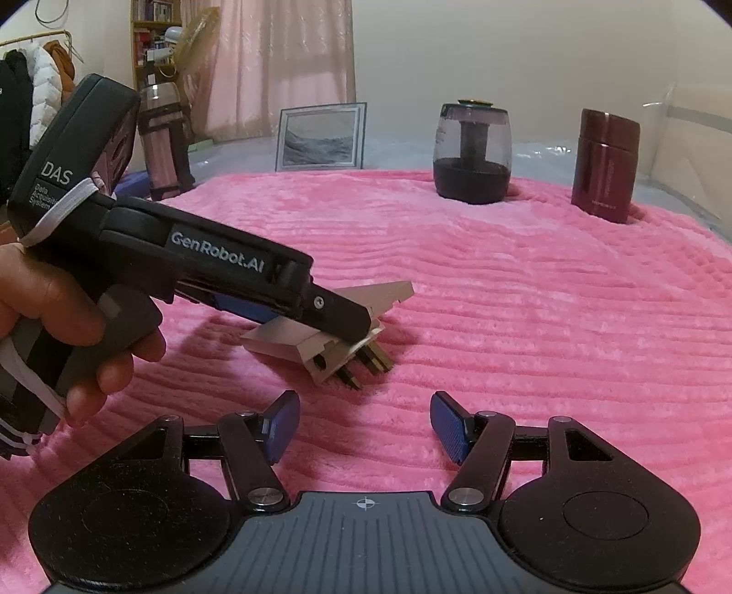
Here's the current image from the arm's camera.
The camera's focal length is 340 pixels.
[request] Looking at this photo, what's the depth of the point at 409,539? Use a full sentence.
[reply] In camera coordinates, the point at 409,539 has a depth of 4.5 centimeters.
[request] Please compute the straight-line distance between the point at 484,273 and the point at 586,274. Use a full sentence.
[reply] In the real scene, the point at 484,273 and the point at 586,274 are separated by 11.4 centimeters, point to point.
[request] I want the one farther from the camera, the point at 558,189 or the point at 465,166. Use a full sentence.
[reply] Ranking the point at 558,189 and the point at 465,166 by depth, the farther comes out as the point at 558,189.
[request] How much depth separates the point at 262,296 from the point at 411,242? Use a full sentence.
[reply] How much farther the point at 411,242 is than the point at 262,296 from the camera: 21.6 centimeters.
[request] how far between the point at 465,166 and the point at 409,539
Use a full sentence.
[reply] The straight-line distance between the point at 465,166 and the point at 409,539 is 51.7 centimeters.
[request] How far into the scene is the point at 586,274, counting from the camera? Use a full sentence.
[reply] As far as I can tell, the point at 586,274 is 28.7 centimeters from the camera.
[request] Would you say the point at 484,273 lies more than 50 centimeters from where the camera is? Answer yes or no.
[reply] No
